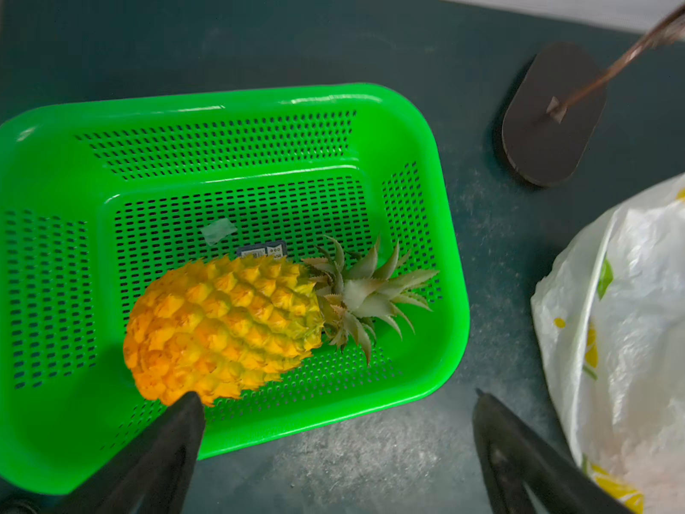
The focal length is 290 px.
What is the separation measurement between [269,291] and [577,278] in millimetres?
326

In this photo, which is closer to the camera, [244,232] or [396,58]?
[244,232]

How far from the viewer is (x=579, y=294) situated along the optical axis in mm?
316

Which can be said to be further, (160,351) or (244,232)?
(244,232)

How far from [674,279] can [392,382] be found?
26.7 cm

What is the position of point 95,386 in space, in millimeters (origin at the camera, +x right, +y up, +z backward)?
(-222, -109, -257)

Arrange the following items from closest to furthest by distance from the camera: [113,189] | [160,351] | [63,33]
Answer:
1. [160,351]
2. [113,189]
3. [63,33]

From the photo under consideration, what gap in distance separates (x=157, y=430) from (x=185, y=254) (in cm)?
26.3

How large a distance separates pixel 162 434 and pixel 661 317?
389mm

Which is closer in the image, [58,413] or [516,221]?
[58,413]

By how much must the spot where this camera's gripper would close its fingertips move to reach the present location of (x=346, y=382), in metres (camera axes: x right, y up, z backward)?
(0.005, -0.055, -0.159)

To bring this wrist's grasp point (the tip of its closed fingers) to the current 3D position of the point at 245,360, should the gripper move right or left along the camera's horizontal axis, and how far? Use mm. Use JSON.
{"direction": "left", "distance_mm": 71}

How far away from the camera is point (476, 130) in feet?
1.269

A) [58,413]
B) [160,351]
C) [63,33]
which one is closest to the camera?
[160,351]

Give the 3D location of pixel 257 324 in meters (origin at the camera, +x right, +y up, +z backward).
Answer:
(-0.064, -0.047, -0.216)

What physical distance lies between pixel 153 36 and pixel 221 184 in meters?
0.190

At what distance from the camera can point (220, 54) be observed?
13.38 inches

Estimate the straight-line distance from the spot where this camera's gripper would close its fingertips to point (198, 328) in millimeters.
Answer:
147

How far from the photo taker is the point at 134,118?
0.226 m

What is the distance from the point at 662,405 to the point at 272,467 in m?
0.371

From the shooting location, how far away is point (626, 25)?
44.9 cm

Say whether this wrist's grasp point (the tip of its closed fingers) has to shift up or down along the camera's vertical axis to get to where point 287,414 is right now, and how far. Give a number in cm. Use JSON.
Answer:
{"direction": "down", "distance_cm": 6.7}

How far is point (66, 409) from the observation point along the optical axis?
22.8 centimetres

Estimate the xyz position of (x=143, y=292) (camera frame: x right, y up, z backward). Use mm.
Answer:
(-207, -34, -296)

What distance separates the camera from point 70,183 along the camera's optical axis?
252mm

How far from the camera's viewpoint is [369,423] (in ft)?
1.089

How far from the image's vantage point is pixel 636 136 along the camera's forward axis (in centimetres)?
42.8
